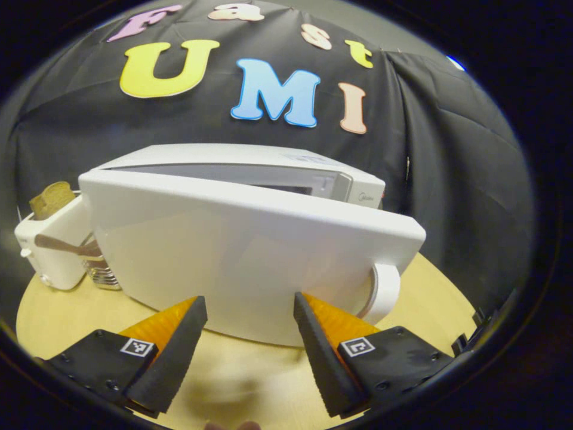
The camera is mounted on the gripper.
[request] How far is the microwave @ (x=237, y=163) from where the picture was taken (cm)?
[reply] 20.5 centimetres
[request] Quick one: depth of the small rack @ (x=100, y=271) (cm)?
[reply] 20.6 centimetres
[request] From where the camera stands, is the spot at (x=238, y=177) or the spot at (x=131, y=209) closer?
[reply] the spot at (x=131, y=209)
[request] Please compare the spot at (x=370, y=129) and the spot at (x=375, y=203) and say which is nearer to the camera.
[reply] the spot at (x=375, y=203)
[request] I'd like the distance from the camera to the spot at (x=381, y=217). (Unit: cm)
[reply] 12.7 centimetres
[request] Need depth of the spot at (x=305, y=104) from the camera. (Unit: cm)
[reply] 67.6 centimetres
